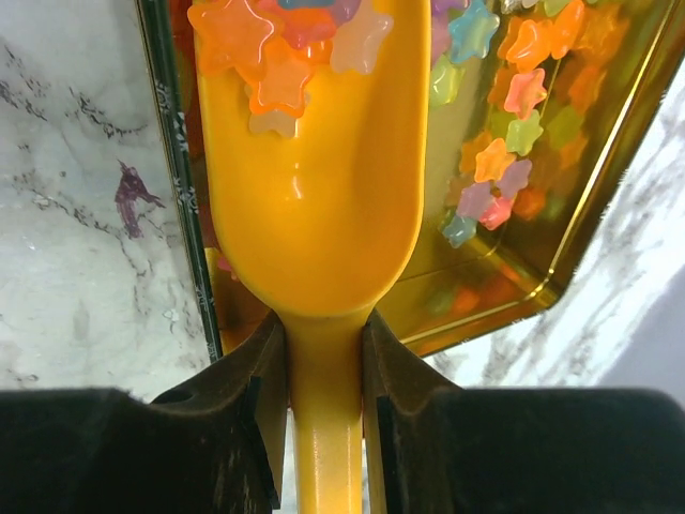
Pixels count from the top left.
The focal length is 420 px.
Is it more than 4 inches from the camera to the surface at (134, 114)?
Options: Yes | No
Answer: Yes
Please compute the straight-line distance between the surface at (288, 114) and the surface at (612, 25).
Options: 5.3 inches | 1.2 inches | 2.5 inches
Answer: 5.3 inches
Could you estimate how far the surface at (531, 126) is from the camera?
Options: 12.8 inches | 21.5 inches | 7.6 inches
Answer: 7.6 inches
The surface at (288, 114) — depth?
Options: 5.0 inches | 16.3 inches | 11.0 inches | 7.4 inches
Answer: 5.0 inches
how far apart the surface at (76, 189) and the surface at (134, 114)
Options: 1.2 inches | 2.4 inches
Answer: 1.2 inches
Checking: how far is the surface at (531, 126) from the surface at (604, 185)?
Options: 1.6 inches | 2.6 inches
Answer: 1.6 inches
